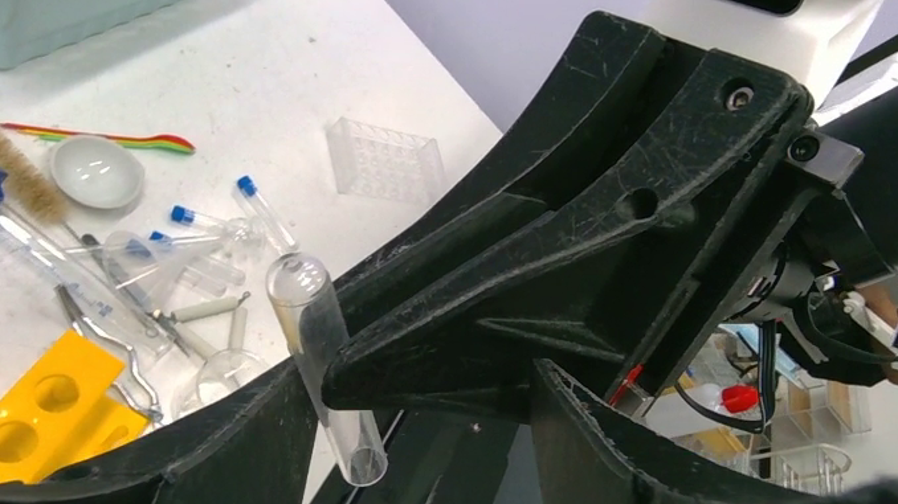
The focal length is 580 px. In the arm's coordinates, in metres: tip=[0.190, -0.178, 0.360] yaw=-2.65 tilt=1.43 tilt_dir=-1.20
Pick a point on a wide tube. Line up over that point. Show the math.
Wide tube: at (298, 282)
Spot straight below the gripper: (422, 368)
Error right in the picture ≈ -0.047 m
Error up in the picture ≈ -0.002 m
Picture right, in the arm's axes = (cos(yaw), sin(yaw)) = (cos(-2.65), sin(-2.65)) = (-0.882, -0.472)
Picture up, in the arm's axes = (-sin(yaw), cos(yaw)) = (0.472, -0.882)
Move = error right × picture right + error up × picture up = -0.047 × (-0.882, -0.472) + (-0.002) × (0.472, -0.882) = (0.041, 0.024) m
Goal = tip + move = (0.190, -0.178) + (0.041, 0.024) = (0.231, -0.154) m
Length of the move = √(0.041² + 0.024²) = 0.048 m
Lined up to begin with (within 0.02 m)? 0.048 ≥ 0.02, so no
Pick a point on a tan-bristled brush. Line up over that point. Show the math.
Tan-bristled brush: at (29, 187)
Spot straight below the gripper: (422, 368)
Error right in the picture ≈ -0.124 m
Error up in the picture ≈ 0.218 m
Picture right, in the arm's axes = (cos(yaw), sin(yaw)) = (cos(-2.65), sin(-2.65)) = (-0.882, -0.472)
Picture up, in the arm's axes = (-sin(yaw), cos(yaw)) = (0.472, -0.882)
Move = error right × picture right + error up × picture up = -0.124 × (-0.882, -0.472) + 0.218 × (0.472, -0.882) = (0.212, -0.134) m
Goal = tip + move = (0.190, -0.178) + (0.212, -0.134) = (0.402, -0.312) m
Length of the move = √(0.212² + (-0.134)²) = 0.251 m
Lined up to begin with (within 0.02 m)? 0.251 ≥ 0.02, so no
